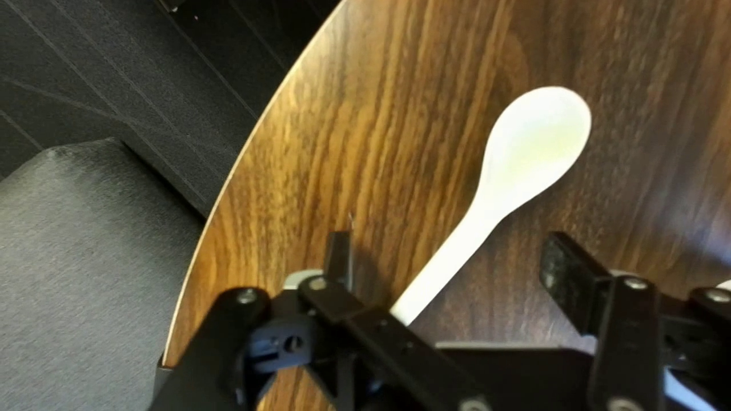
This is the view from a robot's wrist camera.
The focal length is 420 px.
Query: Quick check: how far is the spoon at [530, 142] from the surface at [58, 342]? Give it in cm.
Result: 98.6 cm
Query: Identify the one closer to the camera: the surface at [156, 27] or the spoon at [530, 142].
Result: the spoon at [530, 142]
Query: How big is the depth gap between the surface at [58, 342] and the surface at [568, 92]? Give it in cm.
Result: 66.7 cm
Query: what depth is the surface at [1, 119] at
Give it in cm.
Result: 103.2 cm
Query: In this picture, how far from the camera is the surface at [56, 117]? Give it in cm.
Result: 104.4 cm
